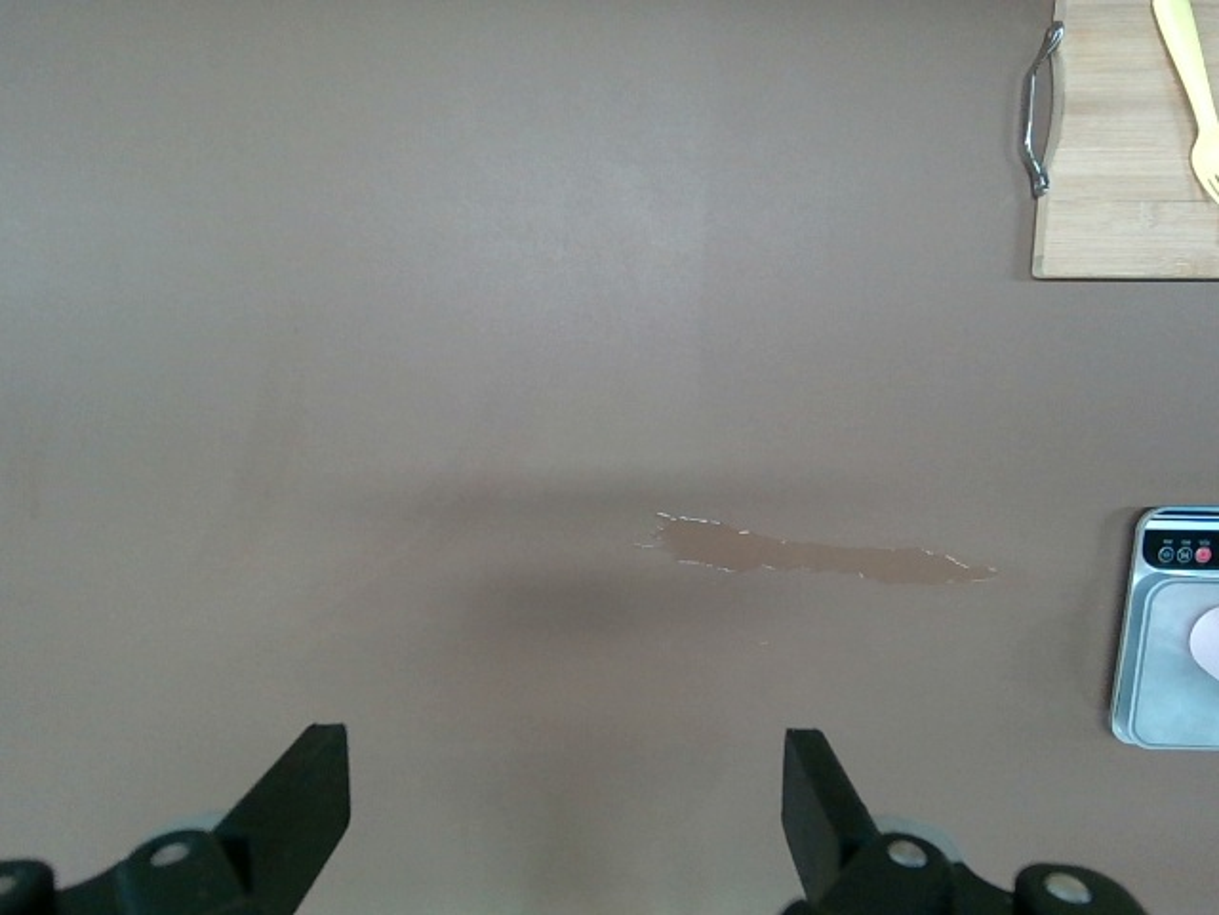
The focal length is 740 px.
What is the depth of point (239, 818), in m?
0.114
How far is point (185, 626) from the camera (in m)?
0.619
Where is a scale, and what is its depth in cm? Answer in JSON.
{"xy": [1166, 685], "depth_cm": 58.6}
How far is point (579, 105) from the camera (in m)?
0.543
